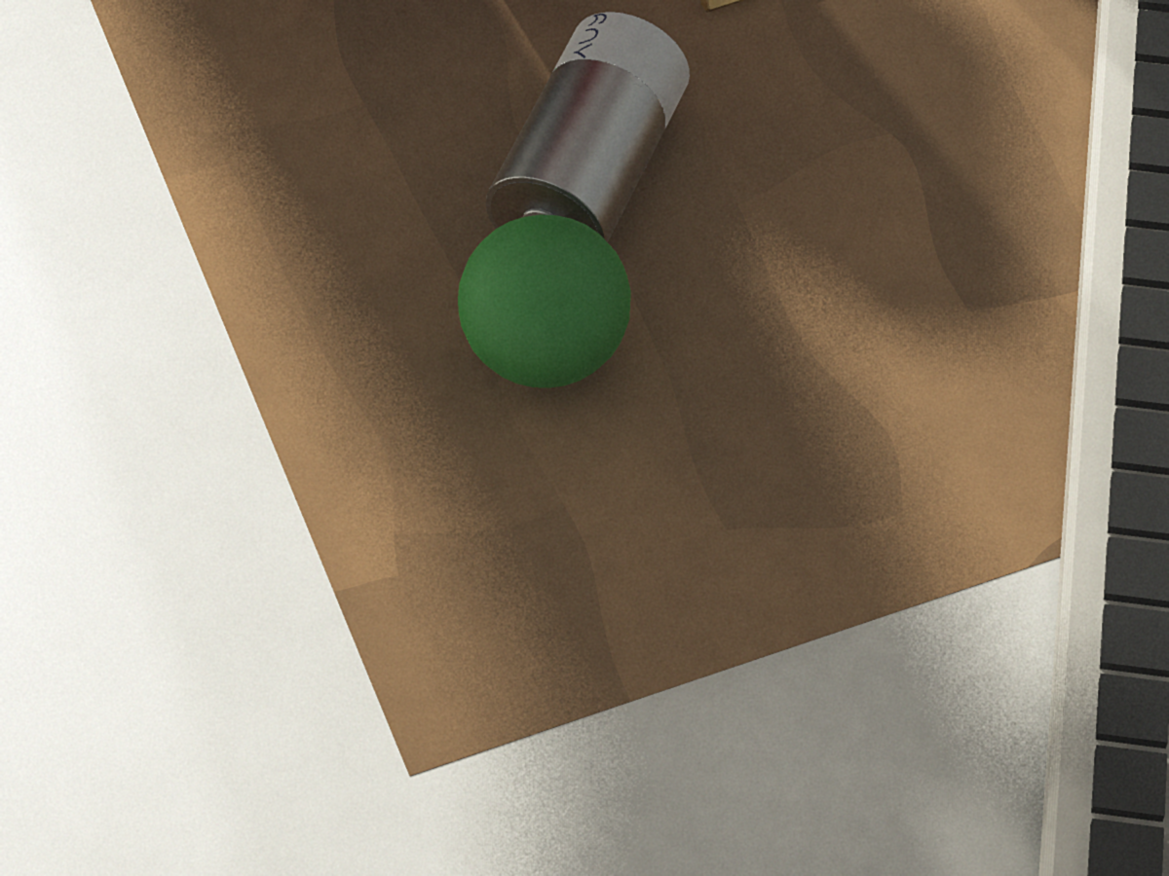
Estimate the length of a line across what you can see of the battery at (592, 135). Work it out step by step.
Physical size ~ 3.2 cm
Edges: (535, 106), (646, 163)
Apparent size = sqrt((646 - 535)**2 + (163 - 106)**2) = 125 px
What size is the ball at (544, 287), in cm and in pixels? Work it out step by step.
Physical size ~ 4.2 cm
Edges: (544, 215), (544, 387)
Apparent size = 387 - 215 = 172 px
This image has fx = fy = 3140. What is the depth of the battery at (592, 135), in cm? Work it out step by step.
Distance = focal length * physical size / apparent size = 3140 * 3.2 / 125 = 80.4 cm
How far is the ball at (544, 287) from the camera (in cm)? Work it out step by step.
Distance = focal length * physical size / apparent size = 3140 * 4.2 / 172 = 76.7 cm
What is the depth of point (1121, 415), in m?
0.76
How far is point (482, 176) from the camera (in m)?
0.83
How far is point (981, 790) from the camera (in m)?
0.72
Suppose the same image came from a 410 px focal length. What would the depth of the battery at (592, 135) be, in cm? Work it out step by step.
Distance = focal length * physical size / apparent size = 410 * 3.2 / 125 = 10.5 cm
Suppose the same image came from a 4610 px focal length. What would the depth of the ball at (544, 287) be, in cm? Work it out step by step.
Distance = focal length * physical size / apparent size = 4610 * 4.2 / 172 = 112.6 cm
